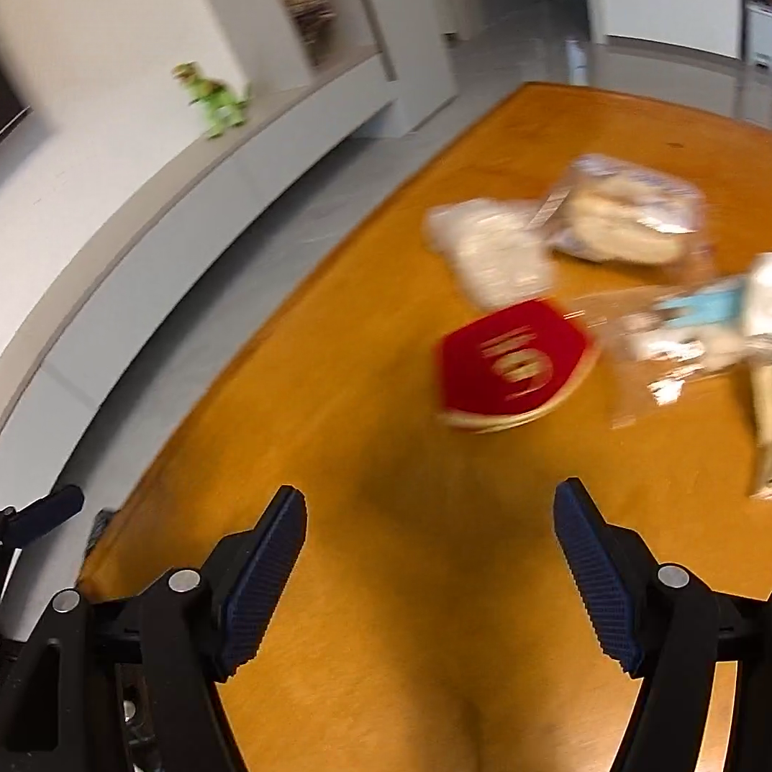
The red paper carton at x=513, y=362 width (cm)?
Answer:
Somewhere near 6.2 centimeters.
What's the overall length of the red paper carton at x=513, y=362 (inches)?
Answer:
Around 3.5 inches, longest side.
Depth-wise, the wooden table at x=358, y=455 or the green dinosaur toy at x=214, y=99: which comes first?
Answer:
The wooden table, by the look of it.
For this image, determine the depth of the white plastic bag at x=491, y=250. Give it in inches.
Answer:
Somewhere near 11.0 inches.
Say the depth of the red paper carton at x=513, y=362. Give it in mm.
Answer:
Roughly 229 millimeters from the viewpoint.
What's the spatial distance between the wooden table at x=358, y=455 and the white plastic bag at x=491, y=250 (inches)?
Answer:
Best guess: 6.1 inches.
